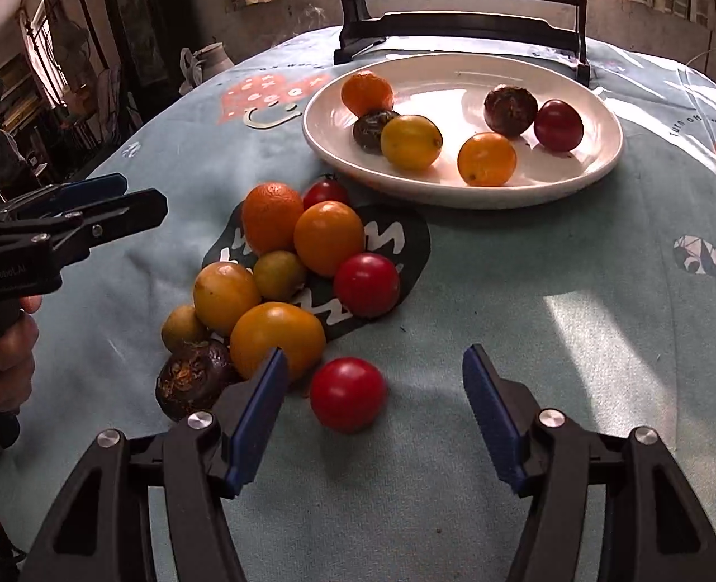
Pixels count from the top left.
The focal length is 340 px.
**How much distance separates the camera from the surface at (400, 322)? Use a full sentence.**
The camera is separated from the surface at (400, 322) by 16 cm.

**How far away from the viewer does the surface at (435, 157) sit? Use a full sentence.**
In this image, the depth of the surface at (435, 157) is roughly 20 cm.

**what depth is the surface at (307, 17) at
Use a full sentence.**
The surface at (307, 17) is at a depth of 89 cm.

**How do the surface at (304, 142) and the surface at (375, 48) compare, which is closer to the camera? Use a full sentence.**
Depth-wise, of the surface at (304, 142) and the surface at (375, 48), the nearer is the surface at (304, 142).

**What depth does the camera see the surface at (345, 525) at? Use a full sentence.**
The camera is separated from the surface at (345, 525) by 11 cm.

**Estimate the camera's range to the surface at (642, 238). Use a full sentence.**
The estimated depth of the surface at (642, 238) from the camera is 15 cm.

**The surface at (345, 525) is how far from the surface at (307, 17)? Use a full sentence.**
The straight-line distance between the surface at (307, 17) and the surface at (345, 525) is 129 cm.

